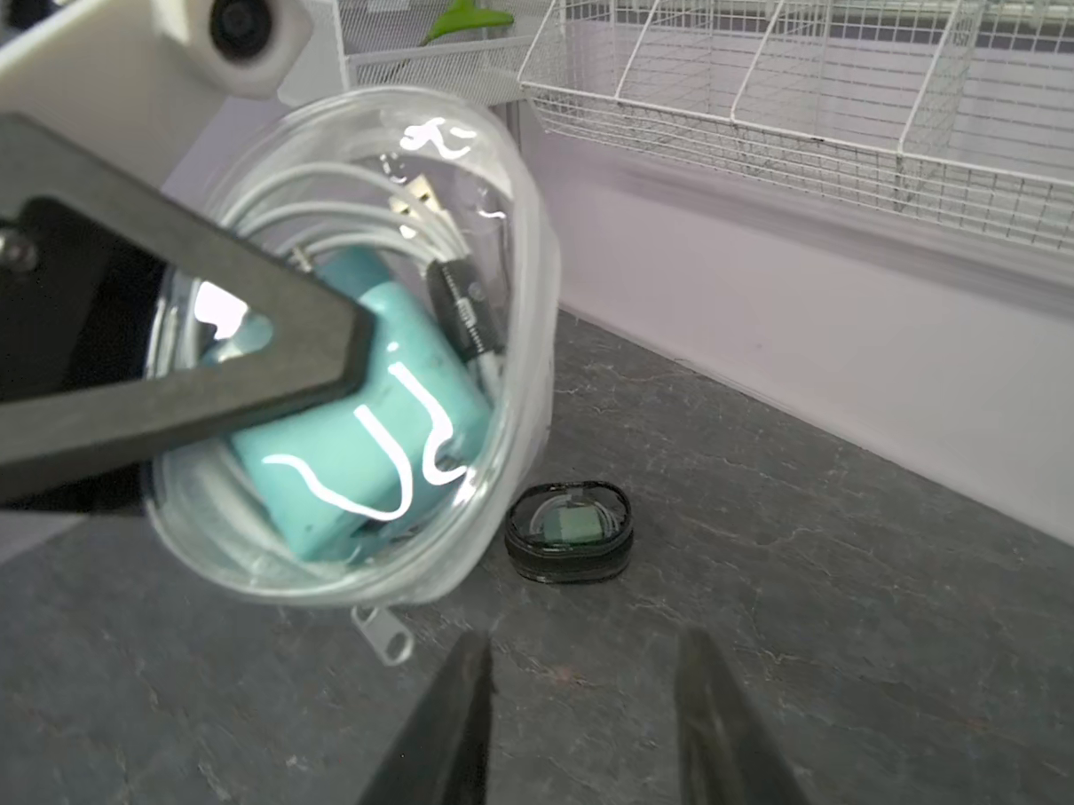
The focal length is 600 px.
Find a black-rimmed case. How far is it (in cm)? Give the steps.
Location: (571, 519)
Endpoints: (565, 483), (572, 583)
Size in pixels = √((572 - 565)² + (583 - 483)²) = 100 px
True size ≈ 8.3 cm
Depth = focal length · true size / size in pixels = 600 · 8.3 / 100 = 49.8 cm
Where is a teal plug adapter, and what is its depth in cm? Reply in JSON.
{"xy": [367, 450], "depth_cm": 10.1}
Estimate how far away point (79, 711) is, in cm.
40.4
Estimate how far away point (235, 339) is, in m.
0.112
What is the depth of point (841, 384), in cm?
62.8
